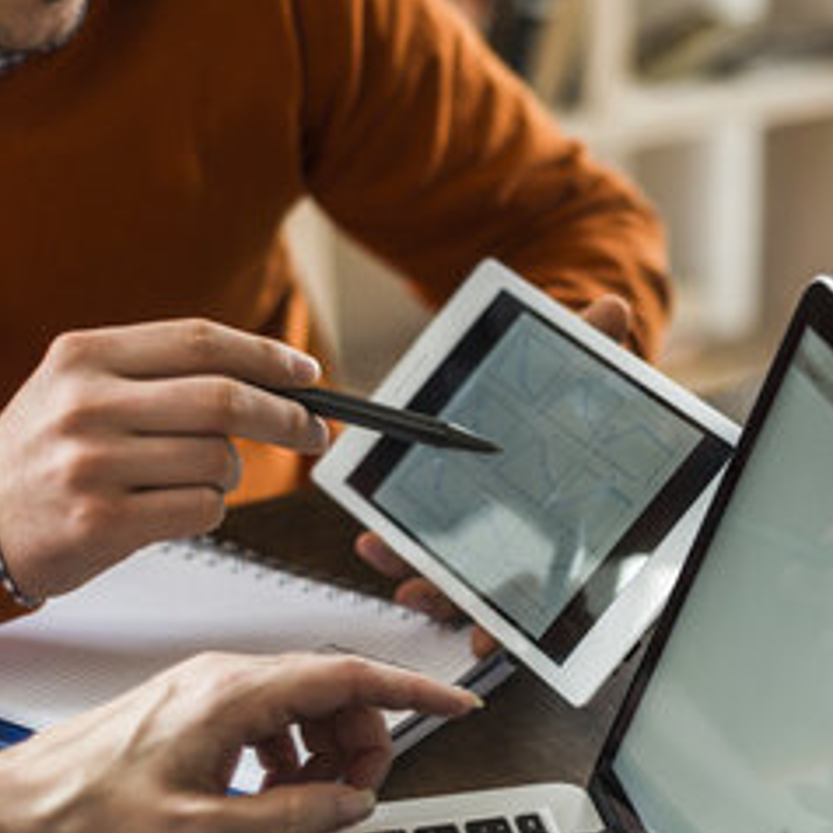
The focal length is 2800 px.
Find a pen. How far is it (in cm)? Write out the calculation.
Pixel: (386, 418)
Opposite edges: (267, 390), (498, 449)
Size in the image = sqrt((498 - 267)**2 + (449 - 390)**2) = 238 px
Physical size ~ 10.9 cm
Depth = focal length * physical size / size in the image = 2800 * 10.9 / 238 = 128.2 cm
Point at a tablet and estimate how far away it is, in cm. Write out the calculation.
Pixel: (547, 477)
Opposite edges: (439, 313), (638, 635)
Size in the image = sqrt((638 - 439)**2 + (635 - 313)**2) = 379 px
Physical size ~ 17.3 cm
Depth = focal length * physical size / size in the image = 2800 * 17.3 / 379 = 127.8 cm
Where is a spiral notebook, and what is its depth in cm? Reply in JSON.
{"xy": [169, 631], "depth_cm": 128.3}
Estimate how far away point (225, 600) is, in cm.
131.1
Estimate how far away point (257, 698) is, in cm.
111.2
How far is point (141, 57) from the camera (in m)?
1.512
